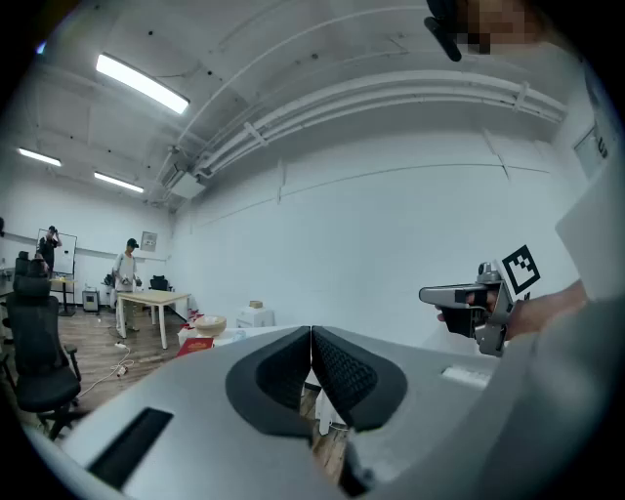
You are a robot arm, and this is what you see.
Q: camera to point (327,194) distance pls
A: Around 1.49 metres
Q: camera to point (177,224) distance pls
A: Around 3.65 metres
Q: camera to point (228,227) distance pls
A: Around 2.22 metres
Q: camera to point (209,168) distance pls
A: Around 2.00 metres
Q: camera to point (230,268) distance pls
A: Around 2.03 metres
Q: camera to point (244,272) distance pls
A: Around 1.88 metres
